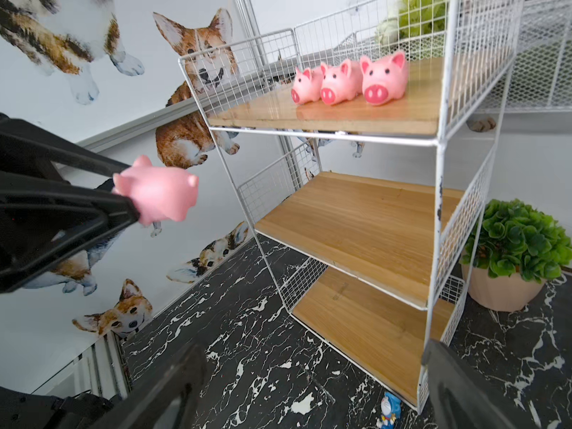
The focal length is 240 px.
In the wrist cam, what up/down offset separates the end effector's pointing axis from the pink pig at 385,73 in inches? Use signs: + is up. Answer: 3.8
Which way to the pink pig at 385,73 from the tool tip, left or right? Answer: right
By how much, and which way, is the potted plant at 523,251 off to the side of the gripper in inches? Use signs: + is right. Answer: 11.6
Estimate how much forward motion is left before the fingertips draw even with the pink pig at 385,73. Use inches. Answer: 5.3
How far should I advance the hand so its fingertips are level with the potted plant at 523,251 in inches? Answer: 8.9
